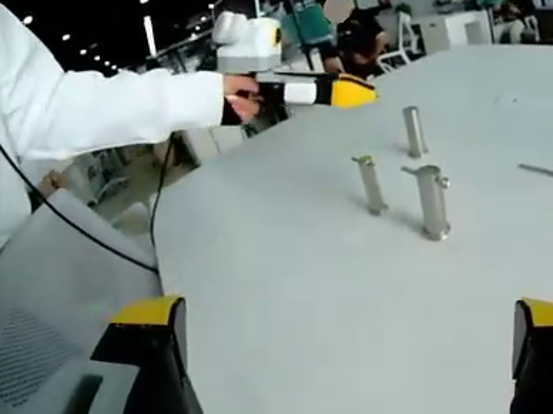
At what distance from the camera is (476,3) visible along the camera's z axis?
2.566m

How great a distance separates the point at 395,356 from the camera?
0.553 ft

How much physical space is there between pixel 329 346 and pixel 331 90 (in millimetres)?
254

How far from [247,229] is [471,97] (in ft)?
1.502

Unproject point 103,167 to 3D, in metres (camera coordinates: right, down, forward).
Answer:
(-2.969, -0.559, 4.484)

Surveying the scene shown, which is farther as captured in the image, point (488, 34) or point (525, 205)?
point (488, 34)

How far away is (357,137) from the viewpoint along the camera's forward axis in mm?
481

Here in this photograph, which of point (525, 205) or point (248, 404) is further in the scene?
point (525, 205)

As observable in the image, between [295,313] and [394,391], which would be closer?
[394,391]

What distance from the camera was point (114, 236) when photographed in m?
0.366

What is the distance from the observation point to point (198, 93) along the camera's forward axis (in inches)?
12.80

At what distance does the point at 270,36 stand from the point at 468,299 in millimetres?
324

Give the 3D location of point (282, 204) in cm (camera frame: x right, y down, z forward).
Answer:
(0.8, -0.4, 39.0)

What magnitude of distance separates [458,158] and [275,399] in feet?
1.062

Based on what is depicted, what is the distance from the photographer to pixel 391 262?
23.7 cm

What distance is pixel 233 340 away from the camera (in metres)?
0.235

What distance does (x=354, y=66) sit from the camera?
84.28 inches

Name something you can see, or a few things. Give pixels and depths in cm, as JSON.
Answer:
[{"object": "loose cotter pin", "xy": [540, 171], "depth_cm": 22.6}]
